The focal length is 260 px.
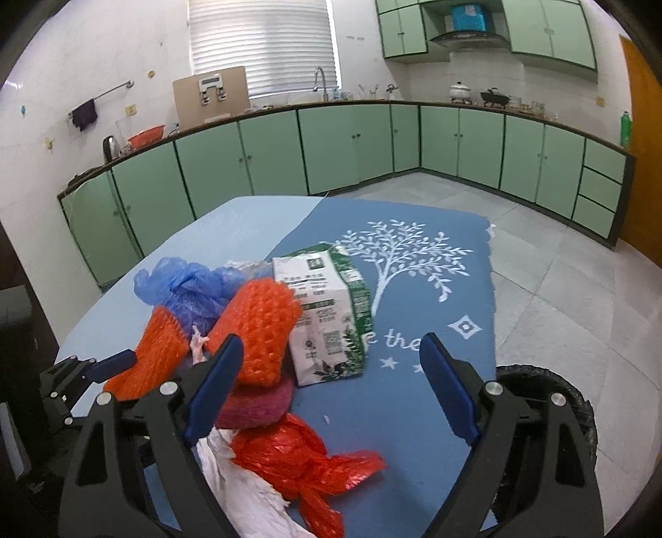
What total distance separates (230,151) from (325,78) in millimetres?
1356

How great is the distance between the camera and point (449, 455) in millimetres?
126

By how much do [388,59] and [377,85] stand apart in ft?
1.344

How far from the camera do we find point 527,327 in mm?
747

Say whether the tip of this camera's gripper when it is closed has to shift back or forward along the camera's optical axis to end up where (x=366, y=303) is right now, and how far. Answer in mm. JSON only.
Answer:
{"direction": "forward", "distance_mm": 66}

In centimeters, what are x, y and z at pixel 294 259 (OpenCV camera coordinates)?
(-3.5, -1.1, 22.9)

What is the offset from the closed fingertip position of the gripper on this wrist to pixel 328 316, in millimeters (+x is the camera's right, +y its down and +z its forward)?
(-4, -3, 59)

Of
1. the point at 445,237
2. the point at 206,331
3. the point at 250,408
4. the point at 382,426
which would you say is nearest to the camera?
the point at 250,408

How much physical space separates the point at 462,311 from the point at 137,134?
5.634ft

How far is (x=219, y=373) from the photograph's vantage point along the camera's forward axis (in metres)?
0.082

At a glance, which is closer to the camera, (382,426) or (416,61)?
(382,426)

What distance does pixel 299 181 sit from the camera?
179.8 centimetres

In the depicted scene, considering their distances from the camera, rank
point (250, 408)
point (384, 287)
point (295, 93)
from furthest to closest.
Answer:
point (295, 93), point (384, 287), point (250, 408)

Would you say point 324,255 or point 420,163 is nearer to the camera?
point 324,255

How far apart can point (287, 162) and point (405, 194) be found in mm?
954

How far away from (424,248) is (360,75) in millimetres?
2687

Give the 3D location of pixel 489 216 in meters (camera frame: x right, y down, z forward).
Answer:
(1.097, -0.384, 1.503)

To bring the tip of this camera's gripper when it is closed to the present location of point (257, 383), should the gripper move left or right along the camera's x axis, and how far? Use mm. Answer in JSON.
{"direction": "left", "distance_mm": 43}

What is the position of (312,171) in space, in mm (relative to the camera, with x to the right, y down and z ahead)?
(-156, -753, 1814)

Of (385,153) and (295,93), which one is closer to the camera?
(295,93)

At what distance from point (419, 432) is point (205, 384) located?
14.9 centimetres

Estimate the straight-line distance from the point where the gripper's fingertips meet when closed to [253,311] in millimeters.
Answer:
53

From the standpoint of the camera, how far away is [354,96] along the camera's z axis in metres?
2.169

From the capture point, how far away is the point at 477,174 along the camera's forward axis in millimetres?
1910

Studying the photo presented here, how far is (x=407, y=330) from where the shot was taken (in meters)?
0.225

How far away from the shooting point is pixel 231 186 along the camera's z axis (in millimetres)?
1528

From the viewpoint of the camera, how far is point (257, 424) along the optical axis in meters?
0.109
